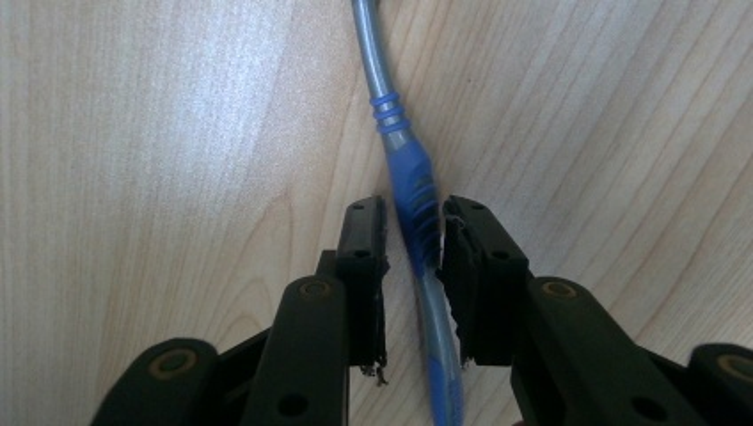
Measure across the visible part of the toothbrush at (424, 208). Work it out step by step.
Physical size: about 1.0 cm
Edges: (398, 214), (439, 206)
Size in the image = sqrt((439 - 398)^2 + (214 - 206)^2) = 42 px
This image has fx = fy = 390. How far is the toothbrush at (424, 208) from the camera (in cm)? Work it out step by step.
Depth = focal length * physical size / size in the image = 390 * 1.0 / 42 = 9.3 cm
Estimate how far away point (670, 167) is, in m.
0.110
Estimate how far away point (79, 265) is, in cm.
12.4
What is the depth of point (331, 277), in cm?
7.4
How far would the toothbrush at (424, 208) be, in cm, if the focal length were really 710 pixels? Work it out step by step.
Depth = focal length * physical size / size in the image = 710 * 1.0 / 42 = 16.9 cm
